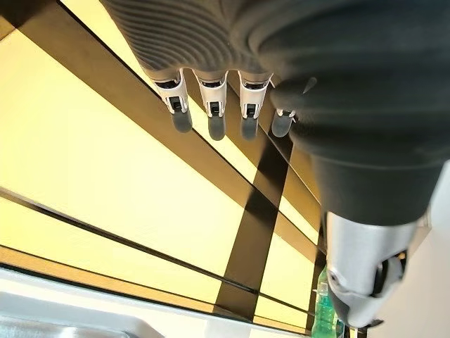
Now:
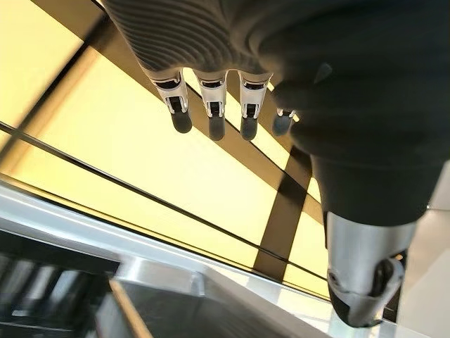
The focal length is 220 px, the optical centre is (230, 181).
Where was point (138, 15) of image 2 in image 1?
on the gripper
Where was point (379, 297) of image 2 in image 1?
on the gripper
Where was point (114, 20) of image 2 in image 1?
on the gripper
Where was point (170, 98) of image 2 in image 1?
on the gripper
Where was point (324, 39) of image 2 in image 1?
on the gripper
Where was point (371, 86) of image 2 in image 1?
on the gripper
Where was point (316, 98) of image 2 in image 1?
on the gripper
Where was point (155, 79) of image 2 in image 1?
on the gripper
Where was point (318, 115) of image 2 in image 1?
on the gripper
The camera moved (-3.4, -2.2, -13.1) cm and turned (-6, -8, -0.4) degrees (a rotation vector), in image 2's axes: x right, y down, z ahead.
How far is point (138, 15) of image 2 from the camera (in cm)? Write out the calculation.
Same point in image 1: it moves with the camera, so can't triangulate
Estimated depth ~ 7.0 cm
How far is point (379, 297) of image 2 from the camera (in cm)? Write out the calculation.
Same point in image 1: it moves with the camera, so can't triangulate
Estimated depth ~ 9.5 cm
